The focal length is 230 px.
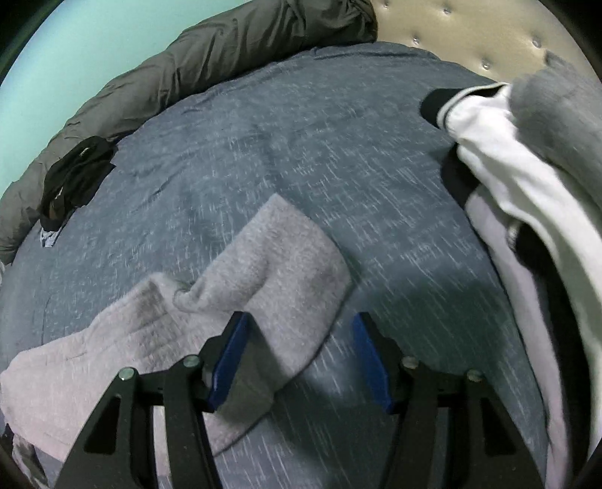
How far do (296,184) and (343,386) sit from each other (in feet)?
0.509

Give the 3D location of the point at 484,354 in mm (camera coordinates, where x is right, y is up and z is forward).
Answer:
(103, -54, 89)

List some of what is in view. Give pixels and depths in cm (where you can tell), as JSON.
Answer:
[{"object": "blue bedspread", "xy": [338, 150], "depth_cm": 19.9}, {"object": "grey fleece garment", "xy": [263, 259], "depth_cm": 12.1}, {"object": "tufted headboard", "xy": [470, 34]}]

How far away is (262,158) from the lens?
0.723 ft

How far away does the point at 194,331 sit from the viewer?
0.390 feet

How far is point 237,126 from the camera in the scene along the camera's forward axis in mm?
277

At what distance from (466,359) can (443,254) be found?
67mm

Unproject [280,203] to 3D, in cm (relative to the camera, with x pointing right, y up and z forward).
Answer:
(-1.2, 3.1, 12.7)

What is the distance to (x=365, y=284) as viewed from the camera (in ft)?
0.428

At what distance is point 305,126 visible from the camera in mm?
235

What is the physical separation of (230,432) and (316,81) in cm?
45.2

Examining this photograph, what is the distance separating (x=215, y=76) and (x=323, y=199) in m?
0.539

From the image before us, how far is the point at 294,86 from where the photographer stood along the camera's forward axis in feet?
1.026

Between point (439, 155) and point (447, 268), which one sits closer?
point (447, 268)

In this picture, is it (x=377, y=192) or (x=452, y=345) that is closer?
(x=452, y=345)

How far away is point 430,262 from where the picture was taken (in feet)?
0.414

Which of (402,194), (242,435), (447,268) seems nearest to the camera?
(242,435)

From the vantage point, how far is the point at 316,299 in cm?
12.0
